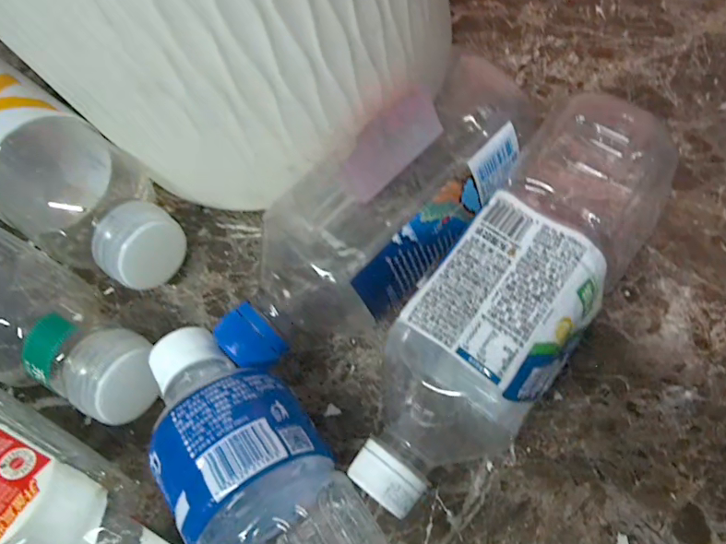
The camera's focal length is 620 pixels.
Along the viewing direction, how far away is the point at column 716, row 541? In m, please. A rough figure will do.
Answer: It's 0.23 meters away.
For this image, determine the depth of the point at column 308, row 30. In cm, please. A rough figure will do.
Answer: Looks like 29 centimeters.
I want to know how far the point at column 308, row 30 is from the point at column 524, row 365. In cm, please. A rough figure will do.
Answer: roughly 16 centimeters
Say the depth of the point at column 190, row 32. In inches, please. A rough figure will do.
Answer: Its depth is about 11 inches.
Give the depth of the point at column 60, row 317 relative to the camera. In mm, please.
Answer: 327 millimeters, roughly.
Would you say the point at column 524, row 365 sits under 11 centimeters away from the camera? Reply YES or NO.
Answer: NO.
